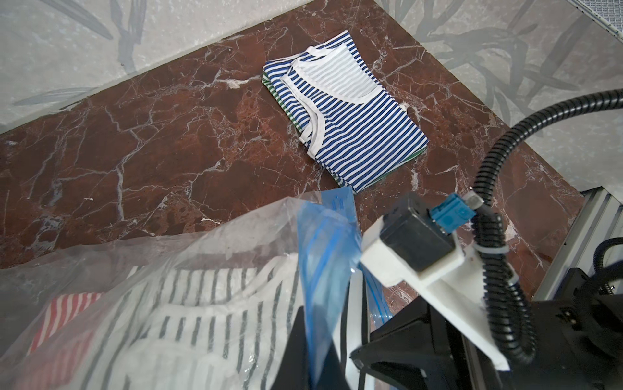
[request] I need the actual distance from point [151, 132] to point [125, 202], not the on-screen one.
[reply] 113 millimeters
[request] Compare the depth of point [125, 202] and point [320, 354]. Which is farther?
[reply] point [125, 202]
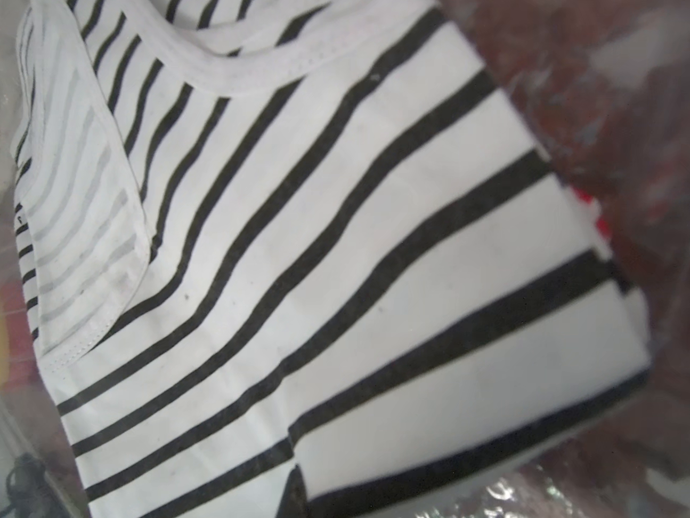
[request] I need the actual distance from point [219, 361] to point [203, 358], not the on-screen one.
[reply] 8 millimeters
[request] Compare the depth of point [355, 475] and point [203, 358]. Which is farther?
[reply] point [203, 358]
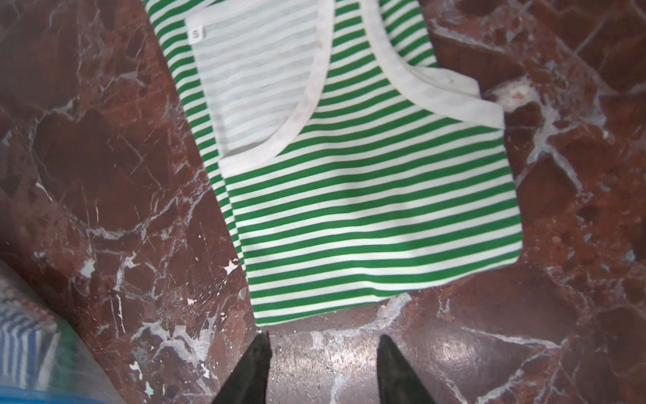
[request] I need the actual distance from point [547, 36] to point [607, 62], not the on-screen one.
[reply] 37 millimeters
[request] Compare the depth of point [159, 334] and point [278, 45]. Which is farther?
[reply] point [159, 334]
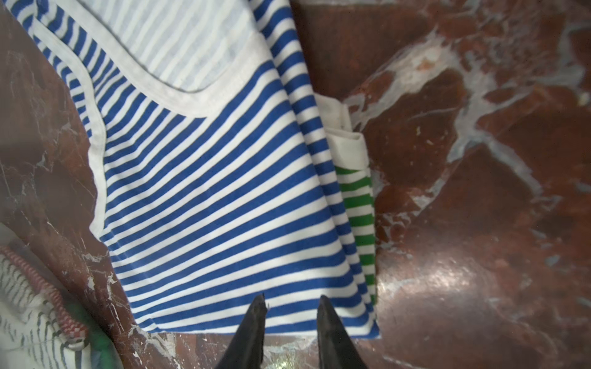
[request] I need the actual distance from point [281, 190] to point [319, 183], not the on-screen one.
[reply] 21 millimeters
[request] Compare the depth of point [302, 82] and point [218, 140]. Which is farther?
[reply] point [218, 140]
